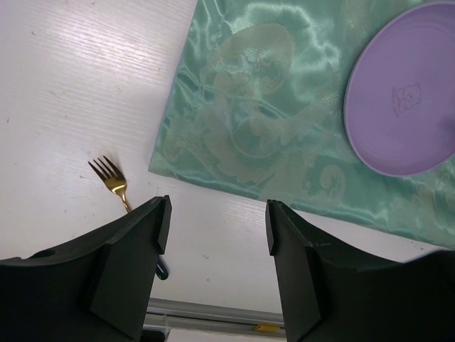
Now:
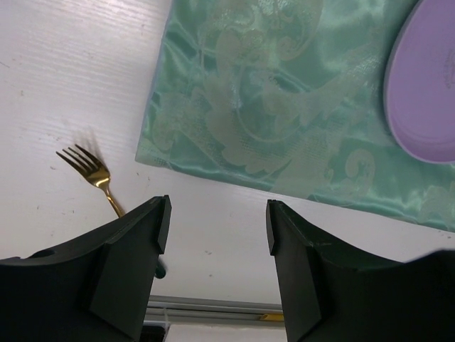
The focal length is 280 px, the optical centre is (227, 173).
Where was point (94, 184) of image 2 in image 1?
[113, 191]
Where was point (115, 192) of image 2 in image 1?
[130, 198]
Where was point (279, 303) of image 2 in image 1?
[270, 312]
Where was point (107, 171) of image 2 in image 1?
[125, 180]
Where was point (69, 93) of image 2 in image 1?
[101, 117]
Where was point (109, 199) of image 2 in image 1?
[125, 204]
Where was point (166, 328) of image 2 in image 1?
[166, 334]
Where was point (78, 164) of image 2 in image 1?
[102, 173]
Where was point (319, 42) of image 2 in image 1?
[292, 81]
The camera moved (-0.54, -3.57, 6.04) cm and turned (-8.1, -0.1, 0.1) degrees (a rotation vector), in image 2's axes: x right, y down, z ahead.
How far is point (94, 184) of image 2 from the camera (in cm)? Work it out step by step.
Match in image 1: (113, 191)
Lens distortion: small
Corrected for the turn = (113, 191) rotated by (8.1, 0.1, -0.1) degrees = (113, 152)
Parallax in y = 152 - 184 = -32 px
Pixels from centre = 152 - 173 = -21 px
Depth = (focal length * move down - pixels from centre * move ahead) / parallax = (280 * (-3.57) - (-21) * 6.04) / (-32) = (-999.6 - (-126.84)) / (-32) = -872.76 / (-32) = 27.3 cm
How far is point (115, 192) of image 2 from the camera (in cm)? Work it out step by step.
Match in image 1: (130, 198)
Lens distortion: small
Corrected for the turn = (130, 198) rotated by (8.1, 0.1, -0.1) degrees = (131, 159)
Parallax in y = 159 - 192 = -33 px
Pixels from centre = 159 - 173 = -14 px
Depth = (focal length * move down - pixels from centre * move ahead) / parallax = (280 * (-3.57) - (-14) * 6.04) / (-33) = (-999.6 - (-84.56)) / (-33) = -915.04 / (-33) = 27.7 cm
